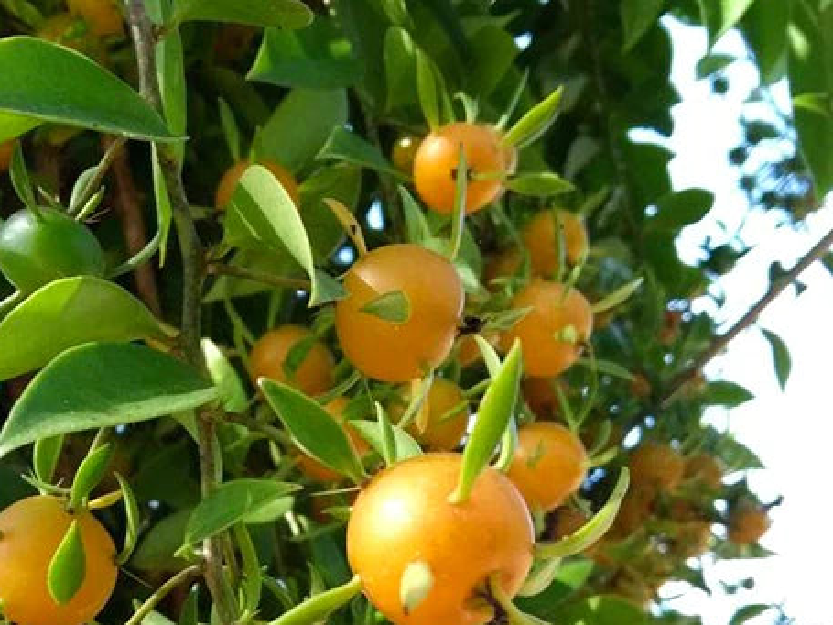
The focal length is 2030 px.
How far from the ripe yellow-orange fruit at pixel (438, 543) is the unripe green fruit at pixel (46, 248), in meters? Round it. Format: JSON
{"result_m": 0.07}
